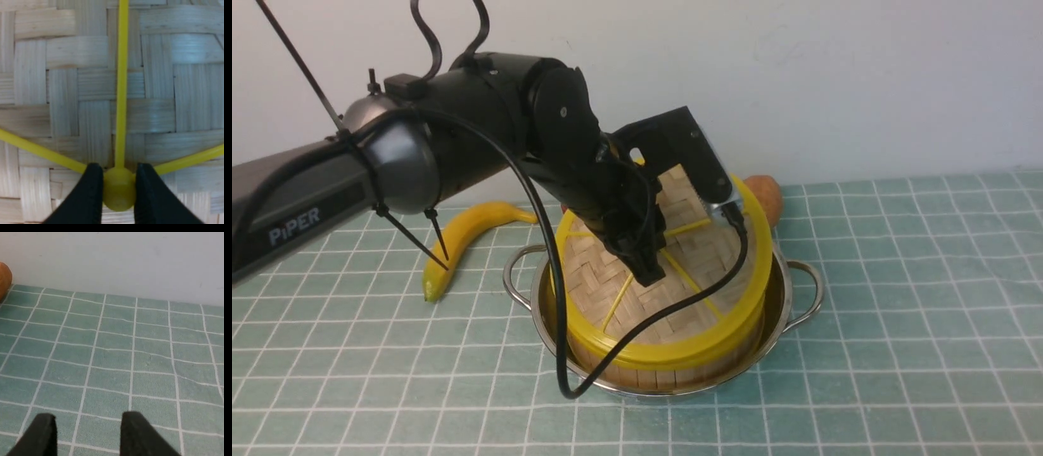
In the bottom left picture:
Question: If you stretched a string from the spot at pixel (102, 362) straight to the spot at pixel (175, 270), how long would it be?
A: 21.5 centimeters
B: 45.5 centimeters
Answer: A

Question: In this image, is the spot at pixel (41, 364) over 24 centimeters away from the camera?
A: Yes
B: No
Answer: A

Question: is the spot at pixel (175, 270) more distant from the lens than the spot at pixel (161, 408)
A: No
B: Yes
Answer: B

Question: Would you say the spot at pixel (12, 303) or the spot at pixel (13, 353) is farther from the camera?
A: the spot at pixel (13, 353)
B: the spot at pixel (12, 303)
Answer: B

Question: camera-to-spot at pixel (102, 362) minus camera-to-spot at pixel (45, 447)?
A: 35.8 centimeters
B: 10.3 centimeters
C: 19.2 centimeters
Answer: A

